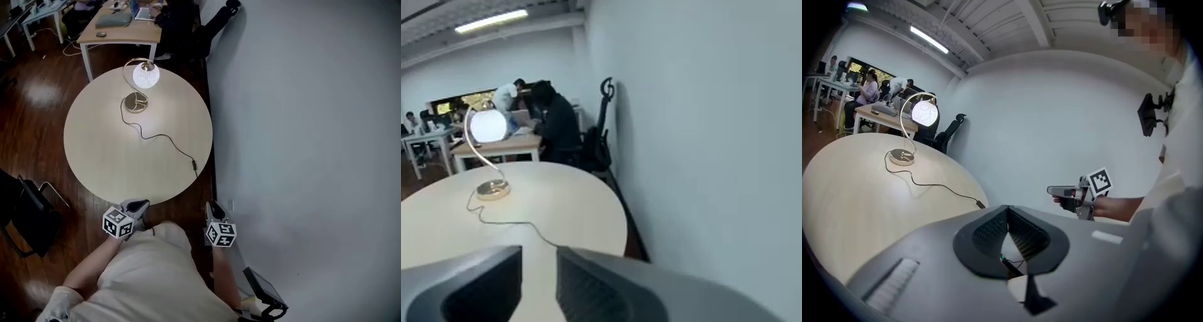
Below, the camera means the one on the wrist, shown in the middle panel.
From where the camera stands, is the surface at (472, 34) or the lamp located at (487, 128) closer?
the lamp located at (487, 128)
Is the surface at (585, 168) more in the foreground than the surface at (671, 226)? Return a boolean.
false
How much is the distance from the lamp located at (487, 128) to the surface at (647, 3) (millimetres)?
1022 millimetres
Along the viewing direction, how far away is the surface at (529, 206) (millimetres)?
639 millimetres
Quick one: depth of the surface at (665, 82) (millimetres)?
909 millimetres
